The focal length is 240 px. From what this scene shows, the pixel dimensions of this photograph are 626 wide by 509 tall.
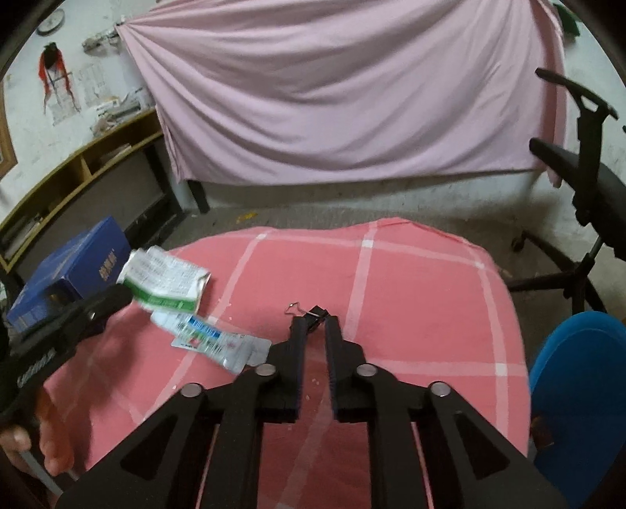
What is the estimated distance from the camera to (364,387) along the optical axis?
73mm

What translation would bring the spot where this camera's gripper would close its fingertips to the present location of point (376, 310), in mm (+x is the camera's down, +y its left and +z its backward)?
(-3, -43, -28)

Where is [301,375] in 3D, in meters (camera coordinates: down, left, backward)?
(0.041, 0.003, -0.079)

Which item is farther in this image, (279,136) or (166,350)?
(279,136)

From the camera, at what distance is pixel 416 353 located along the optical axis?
12.8 cm

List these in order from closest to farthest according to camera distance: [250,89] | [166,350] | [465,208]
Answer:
[166,350], [250,89], [465,208]

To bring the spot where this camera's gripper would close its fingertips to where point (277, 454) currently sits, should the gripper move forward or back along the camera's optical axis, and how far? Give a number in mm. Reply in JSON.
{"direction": "back", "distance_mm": 34}

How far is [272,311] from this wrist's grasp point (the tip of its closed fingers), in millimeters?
52

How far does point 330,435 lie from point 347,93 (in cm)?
88.7

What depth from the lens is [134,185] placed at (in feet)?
3.572

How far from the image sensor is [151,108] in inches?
30.78

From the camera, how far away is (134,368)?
5.51 inches

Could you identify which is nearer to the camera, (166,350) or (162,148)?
(166,350)

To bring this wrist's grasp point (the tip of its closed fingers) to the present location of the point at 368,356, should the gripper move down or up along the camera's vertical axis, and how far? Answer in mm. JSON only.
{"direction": "down", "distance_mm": 21}

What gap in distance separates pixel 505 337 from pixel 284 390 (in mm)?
149

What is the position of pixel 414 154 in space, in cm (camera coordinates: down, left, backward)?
(-39.1, -37.9, -76.2)

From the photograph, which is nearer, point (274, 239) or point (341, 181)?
point (274, 239)

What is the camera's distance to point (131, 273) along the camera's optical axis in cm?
14.8

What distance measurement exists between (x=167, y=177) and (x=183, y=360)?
1.503 m

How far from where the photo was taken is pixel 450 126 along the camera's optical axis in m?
0.639

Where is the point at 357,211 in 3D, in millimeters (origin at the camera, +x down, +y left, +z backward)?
(-230, -215, -1077)

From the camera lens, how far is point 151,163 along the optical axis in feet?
3.804

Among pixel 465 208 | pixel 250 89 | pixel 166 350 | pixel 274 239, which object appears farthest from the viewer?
pixel 465 208

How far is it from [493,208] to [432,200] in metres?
0.296

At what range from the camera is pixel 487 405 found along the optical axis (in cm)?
8.9

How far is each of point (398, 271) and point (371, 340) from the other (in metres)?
0.061

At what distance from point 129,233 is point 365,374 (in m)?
1.454
